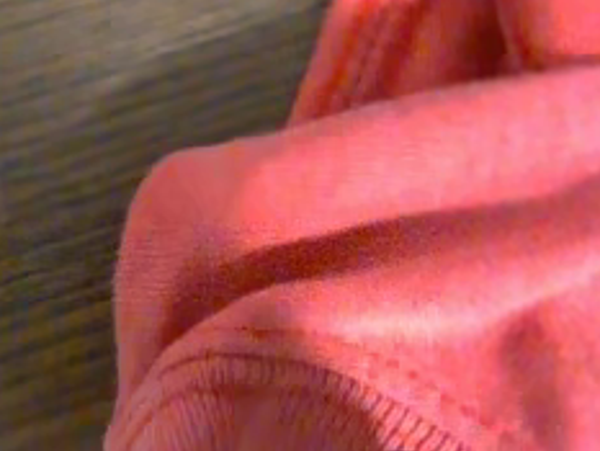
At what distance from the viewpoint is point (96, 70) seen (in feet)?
0.363

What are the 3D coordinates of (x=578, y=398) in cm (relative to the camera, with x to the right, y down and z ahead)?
(3.0, 1.9, 10.6)

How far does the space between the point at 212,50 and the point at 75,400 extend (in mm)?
51

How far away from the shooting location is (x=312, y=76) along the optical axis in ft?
0.384

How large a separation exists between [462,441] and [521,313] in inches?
0.64

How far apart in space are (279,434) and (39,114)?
52 mm

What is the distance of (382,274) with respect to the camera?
0.099 metres

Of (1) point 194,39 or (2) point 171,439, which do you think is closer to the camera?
(2) point 171,439

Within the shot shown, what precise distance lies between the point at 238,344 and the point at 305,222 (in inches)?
0.64

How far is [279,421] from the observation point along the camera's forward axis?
3.67 inches

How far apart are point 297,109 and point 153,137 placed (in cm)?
2.0

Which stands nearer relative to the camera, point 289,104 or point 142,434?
point 142,434

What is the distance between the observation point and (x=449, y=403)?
10.0cm

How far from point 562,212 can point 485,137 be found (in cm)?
1.2

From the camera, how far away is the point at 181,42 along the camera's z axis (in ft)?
0.376

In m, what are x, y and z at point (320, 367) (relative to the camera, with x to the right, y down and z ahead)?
(0.002, 0.015, 0.095)

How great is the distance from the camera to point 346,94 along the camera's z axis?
116mm

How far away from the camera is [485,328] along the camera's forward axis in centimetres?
10.2

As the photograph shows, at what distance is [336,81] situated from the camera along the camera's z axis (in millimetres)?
117

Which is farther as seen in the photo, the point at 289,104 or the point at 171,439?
the point at 289,104

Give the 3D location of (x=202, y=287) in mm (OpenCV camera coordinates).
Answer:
(-12, 7, 98)
